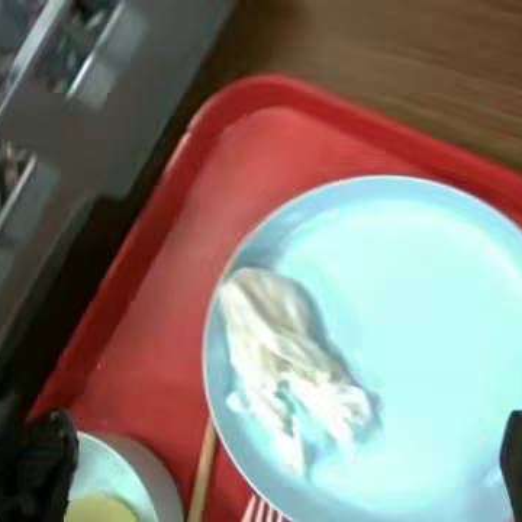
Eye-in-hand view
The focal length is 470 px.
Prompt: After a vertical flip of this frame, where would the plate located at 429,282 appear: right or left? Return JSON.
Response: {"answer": "right"}

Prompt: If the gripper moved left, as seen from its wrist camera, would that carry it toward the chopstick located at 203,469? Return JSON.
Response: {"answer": "yes"}

